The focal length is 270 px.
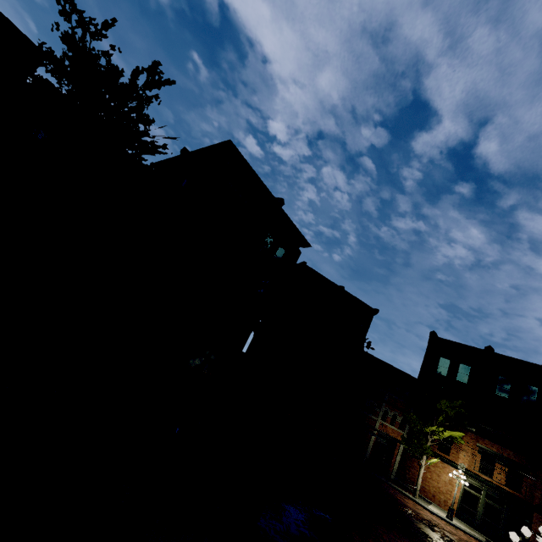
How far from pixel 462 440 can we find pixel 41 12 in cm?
10047

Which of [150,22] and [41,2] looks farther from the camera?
[150,22]

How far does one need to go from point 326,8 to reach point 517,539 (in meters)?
108

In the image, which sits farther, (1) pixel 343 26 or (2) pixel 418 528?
(1) pixel 343 26

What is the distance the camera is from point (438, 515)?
21.0 m

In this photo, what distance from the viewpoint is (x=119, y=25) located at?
6431 cm

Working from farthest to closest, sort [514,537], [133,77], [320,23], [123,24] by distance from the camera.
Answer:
[320,23], [123,24], [514,537], [133,77]

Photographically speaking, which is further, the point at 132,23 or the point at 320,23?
the point at 320,23

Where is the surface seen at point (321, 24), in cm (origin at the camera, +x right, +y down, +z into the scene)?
(1462, -7162, 7862)

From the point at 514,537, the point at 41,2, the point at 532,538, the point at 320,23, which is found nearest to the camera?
the point at 514,537

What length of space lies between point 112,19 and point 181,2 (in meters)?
88.4

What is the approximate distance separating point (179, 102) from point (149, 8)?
19.8m

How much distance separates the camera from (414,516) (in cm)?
1806

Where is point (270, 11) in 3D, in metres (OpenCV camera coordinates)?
(-0.12, -71.30, 74.44)

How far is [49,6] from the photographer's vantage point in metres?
57.2

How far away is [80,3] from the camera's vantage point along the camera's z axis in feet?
195

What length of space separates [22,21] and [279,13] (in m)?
60.5

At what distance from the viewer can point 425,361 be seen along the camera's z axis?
30.1 meters

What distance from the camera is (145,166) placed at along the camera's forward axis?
903 centimetres

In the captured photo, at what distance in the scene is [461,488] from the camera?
23797 millimetres

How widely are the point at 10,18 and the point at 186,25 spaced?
3645cm

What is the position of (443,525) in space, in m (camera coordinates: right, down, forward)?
(12.36, 18.25, 19.44)

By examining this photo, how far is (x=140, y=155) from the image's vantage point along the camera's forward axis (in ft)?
30.6
